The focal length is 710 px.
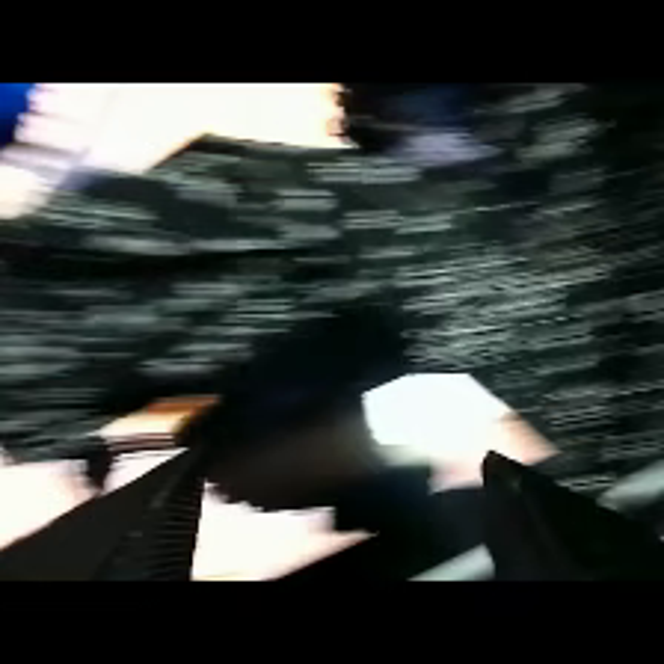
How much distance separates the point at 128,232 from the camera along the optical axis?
0.944ft

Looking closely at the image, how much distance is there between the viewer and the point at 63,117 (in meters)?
0.277

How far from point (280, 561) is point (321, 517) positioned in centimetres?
2.9

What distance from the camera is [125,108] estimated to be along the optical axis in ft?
0.924

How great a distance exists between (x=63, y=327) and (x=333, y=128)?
0.459 feet

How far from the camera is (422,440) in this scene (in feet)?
1.115

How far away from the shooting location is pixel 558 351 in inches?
13.58

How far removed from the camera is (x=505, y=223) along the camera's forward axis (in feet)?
1.069

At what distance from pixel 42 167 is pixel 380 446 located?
0.624 feet

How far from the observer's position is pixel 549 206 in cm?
32.9

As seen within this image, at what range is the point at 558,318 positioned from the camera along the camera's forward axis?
341 mm

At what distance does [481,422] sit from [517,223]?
0.316 ft

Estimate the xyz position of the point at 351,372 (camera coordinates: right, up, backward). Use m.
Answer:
(0.017, -0.011, -0.322)

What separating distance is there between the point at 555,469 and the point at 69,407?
0.780ft

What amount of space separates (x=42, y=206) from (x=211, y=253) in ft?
0.225

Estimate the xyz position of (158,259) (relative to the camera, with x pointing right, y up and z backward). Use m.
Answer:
(-0.064, 0.036, -0.293)

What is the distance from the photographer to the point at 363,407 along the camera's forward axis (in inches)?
12.89

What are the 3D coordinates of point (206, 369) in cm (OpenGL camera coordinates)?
(-4.6, -1.0, -30.5)
